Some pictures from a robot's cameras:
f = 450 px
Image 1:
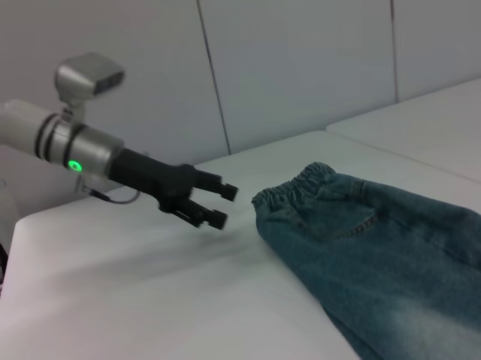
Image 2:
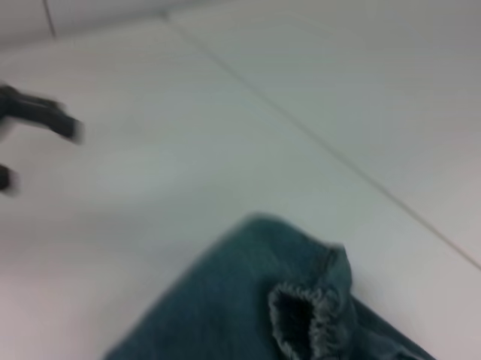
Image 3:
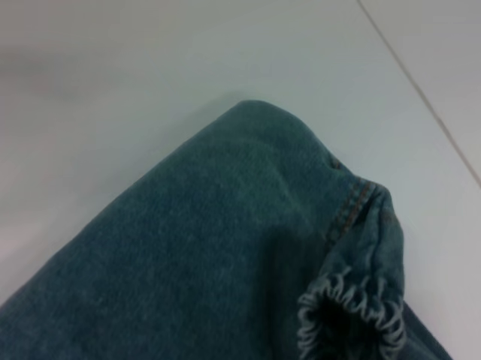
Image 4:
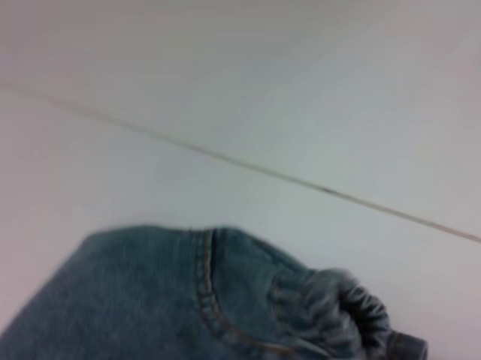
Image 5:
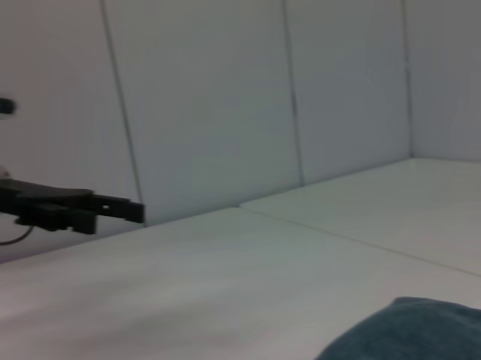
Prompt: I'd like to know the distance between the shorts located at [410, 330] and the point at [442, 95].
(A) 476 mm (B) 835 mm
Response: B

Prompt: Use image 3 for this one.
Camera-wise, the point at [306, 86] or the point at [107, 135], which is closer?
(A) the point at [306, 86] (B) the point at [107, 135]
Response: B

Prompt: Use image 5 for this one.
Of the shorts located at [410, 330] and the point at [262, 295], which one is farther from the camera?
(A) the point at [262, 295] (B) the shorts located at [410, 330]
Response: A

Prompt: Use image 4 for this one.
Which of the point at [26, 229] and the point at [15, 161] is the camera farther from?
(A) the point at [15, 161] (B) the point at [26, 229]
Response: A

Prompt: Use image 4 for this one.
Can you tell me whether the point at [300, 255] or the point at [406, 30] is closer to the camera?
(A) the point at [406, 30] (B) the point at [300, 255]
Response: B

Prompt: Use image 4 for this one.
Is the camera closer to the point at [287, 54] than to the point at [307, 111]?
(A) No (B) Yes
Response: A

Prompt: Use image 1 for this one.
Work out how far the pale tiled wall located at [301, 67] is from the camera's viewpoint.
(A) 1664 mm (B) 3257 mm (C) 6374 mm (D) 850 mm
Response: D

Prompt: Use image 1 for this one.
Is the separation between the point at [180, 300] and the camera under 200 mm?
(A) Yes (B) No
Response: B

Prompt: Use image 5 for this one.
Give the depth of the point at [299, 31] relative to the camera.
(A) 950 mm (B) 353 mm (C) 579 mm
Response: A

